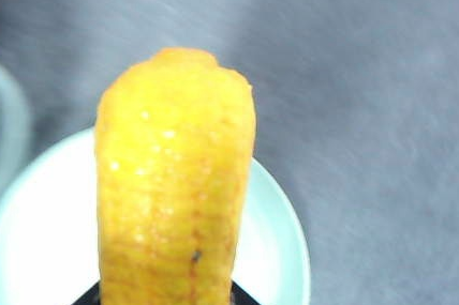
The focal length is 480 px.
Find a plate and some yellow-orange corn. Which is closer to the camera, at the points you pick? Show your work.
Plate: at (35, 256), depth ≈ 29.9 cm
Yellow-orange corn: at (174, 133), depth ≈ 9.3 cm
Compare the depths: 9.3 < 29.9
Closer to the camera: yellow-orange corn
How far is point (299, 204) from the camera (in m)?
0.34
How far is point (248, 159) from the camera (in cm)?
10.3
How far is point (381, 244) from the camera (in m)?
0.34
